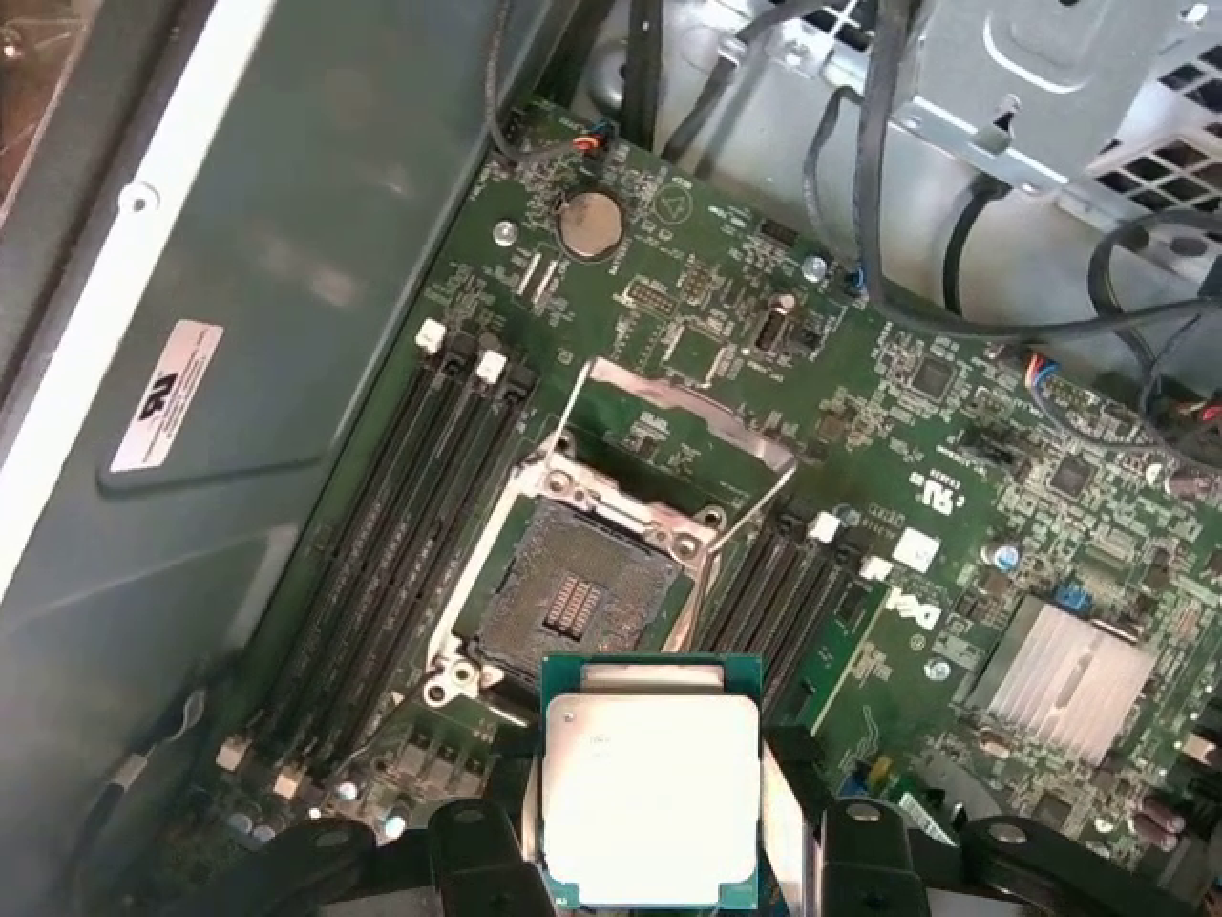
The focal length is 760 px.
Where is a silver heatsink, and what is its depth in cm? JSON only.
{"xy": [1062, 679], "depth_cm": 25.0}
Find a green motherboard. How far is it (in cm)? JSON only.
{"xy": [940, 530], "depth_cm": 25.8}
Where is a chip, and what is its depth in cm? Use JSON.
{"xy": [936, 373], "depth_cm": 25.4}
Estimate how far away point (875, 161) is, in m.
0.186
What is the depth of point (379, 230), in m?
0.200
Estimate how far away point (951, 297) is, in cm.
25.6
